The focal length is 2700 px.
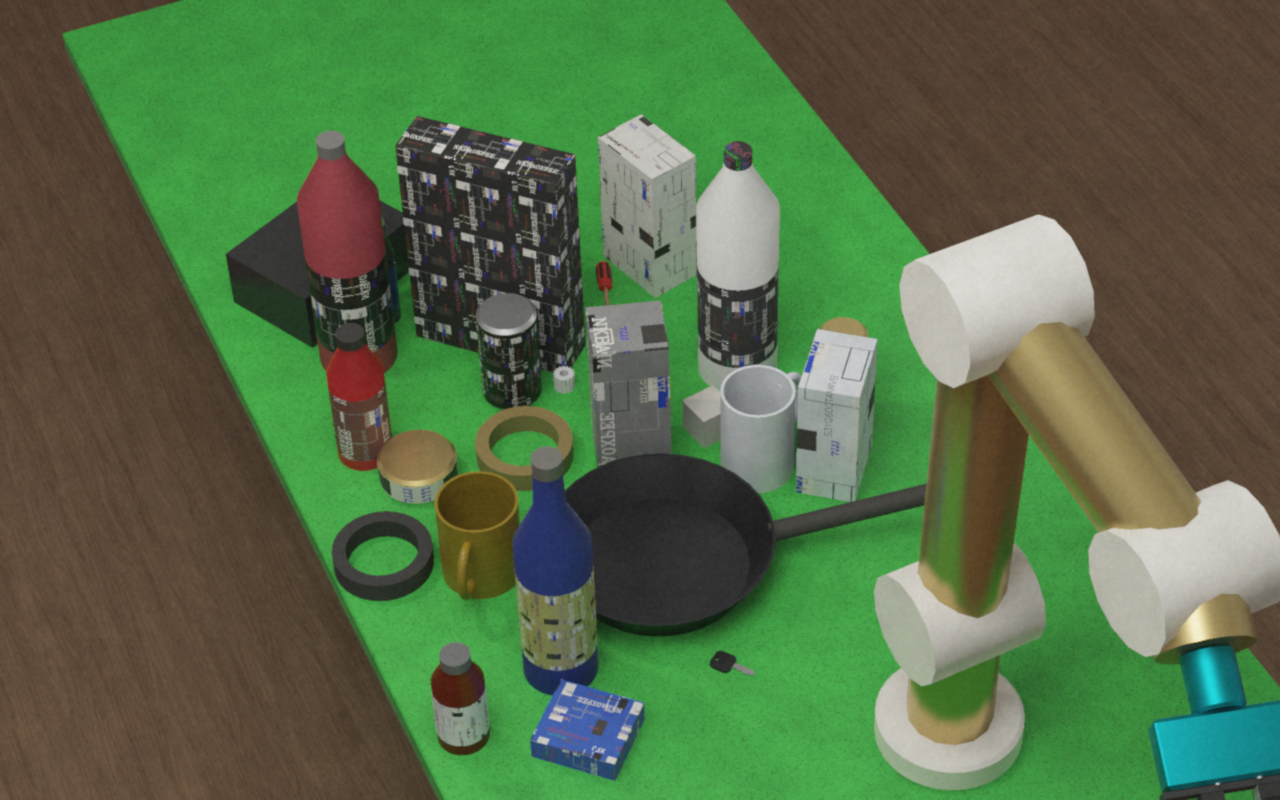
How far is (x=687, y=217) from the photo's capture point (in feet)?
10.020

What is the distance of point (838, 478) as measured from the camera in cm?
284.4

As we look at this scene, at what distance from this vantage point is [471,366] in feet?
9.931

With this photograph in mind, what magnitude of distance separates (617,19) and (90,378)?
120.3 centimetres

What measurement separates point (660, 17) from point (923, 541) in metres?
1.243

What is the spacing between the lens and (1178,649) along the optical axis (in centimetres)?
217.7

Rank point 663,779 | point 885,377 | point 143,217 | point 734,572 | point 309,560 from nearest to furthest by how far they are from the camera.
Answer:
1. point 663,779
2. point 734,572
3. point 885,377
4. point 309,560
5. point 143,217

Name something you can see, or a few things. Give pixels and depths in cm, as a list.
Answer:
- bottle (737, 269): 285.6 cm

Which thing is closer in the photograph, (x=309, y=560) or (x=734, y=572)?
(x=734, y=572)

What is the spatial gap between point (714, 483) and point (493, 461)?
0.785ft

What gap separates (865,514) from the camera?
2.777 m

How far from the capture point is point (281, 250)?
3060 millimetres

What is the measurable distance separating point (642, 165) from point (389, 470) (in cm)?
44.7

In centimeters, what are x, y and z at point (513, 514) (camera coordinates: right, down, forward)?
(-12.8, 11.6, 272.5)

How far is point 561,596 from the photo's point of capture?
2.582 m

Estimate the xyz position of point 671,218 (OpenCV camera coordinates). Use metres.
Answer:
(0.035, -0.204, 3.036)

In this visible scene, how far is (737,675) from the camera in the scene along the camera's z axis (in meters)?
2.699

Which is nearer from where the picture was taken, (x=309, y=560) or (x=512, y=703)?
(x=512, y=703)
